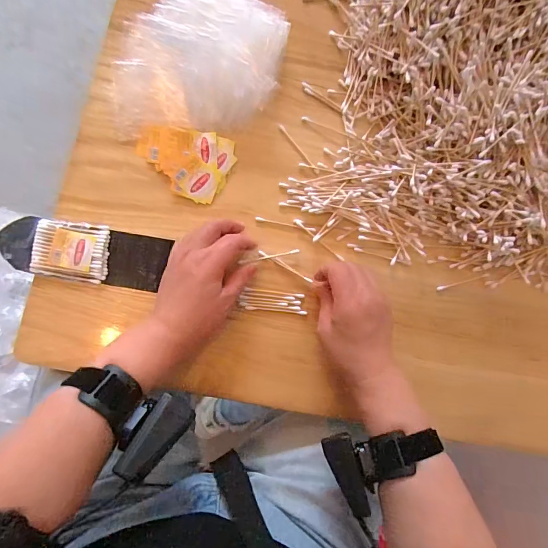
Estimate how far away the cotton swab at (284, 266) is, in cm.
42.8
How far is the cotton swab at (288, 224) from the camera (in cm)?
43.9
